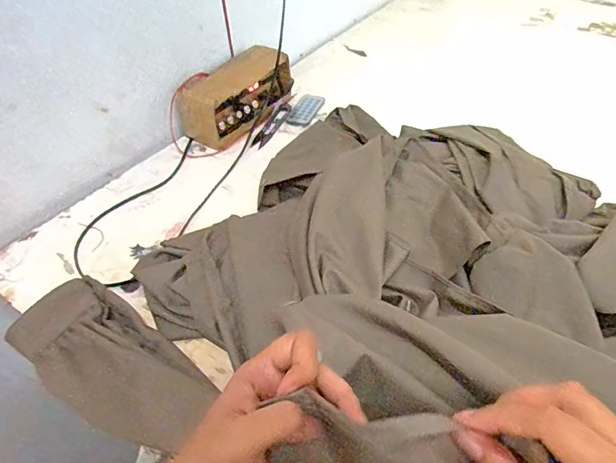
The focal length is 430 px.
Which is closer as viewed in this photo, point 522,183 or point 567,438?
point 567,438

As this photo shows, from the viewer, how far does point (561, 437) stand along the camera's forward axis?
0.621ft

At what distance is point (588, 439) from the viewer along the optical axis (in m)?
0.18

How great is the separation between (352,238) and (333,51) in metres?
0.57

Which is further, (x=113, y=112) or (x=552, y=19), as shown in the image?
(x=552, y=19)

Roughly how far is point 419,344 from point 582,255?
7.79 inches

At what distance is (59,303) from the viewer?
0.43 metres

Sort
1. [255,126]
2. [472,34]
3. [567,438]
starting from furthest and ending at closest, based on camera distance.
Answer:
[472,34] → [255,126] → [567,438]

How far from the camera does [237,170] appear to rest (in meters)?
0.61

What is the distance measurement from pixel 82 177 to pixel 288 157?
10.84 inches

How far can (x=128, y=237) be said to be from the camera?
529 millimetres

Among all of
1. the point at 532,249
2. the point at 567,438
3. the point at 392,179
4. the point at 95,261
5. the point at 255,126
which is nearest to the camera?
the point at 567,438

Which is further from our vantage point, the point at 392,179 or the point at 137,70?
the point at 137,70

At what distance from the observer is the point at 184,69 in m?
0.62

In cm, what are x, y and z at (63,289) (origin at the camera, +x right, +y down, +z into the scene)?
(-24.7, 5.9, 43.5)

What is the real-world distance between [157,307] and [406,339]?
25.5 cm

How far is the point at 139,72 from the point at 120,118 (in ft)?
0.21

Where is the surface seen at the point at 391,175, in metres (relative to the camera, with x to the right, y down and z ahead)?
(0.089, -0.059, 0.451)

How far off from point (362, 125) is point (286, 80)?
15.6cm

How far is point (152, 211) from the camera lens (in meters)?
0.55

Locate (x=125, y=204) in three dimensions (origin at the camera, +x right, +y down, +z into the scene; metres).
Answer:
(-0.237, -0.035, 0.562)

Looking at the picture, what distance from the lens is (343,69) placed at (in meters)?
0.79

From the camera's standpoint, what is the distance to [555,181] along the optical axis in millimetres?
473
